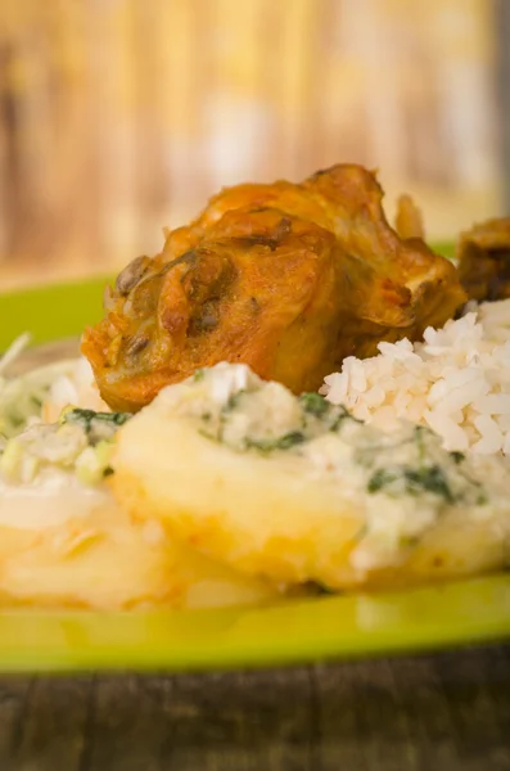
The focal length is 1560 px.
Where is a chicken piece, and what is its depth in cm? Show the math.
Pixel: (270, 291)
Edges: (82, 342), (427, 247)
Size in pixels = √((427 − 82)² + (342 − 247)²) = 358 px
Actual size ≈ 8.0 cm
Distance = focal length × actual size ÷ size in pixels = 1560 × 8.0 ÷ 358 = 34.9 cm
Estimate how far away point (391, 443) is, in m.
0.29
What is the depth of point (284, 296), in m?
0.34
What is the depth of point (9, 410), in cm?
43.8
